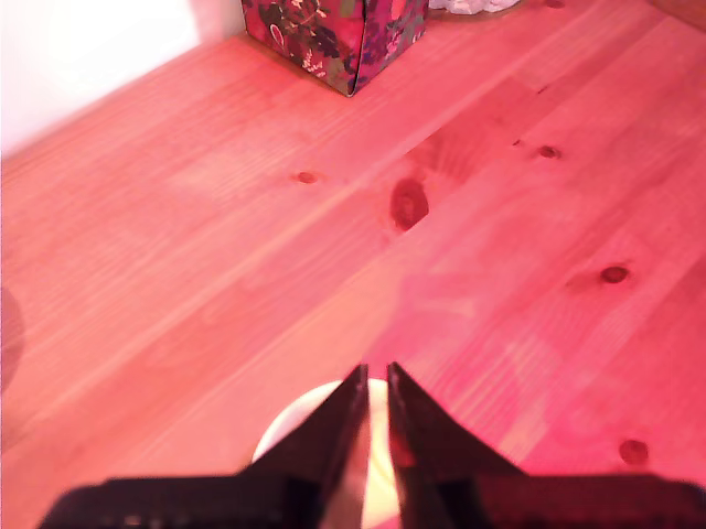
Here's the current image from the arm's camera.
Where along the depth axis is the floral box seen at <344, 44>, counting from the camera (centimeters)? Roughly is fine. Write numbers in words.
thirty-five centimetres
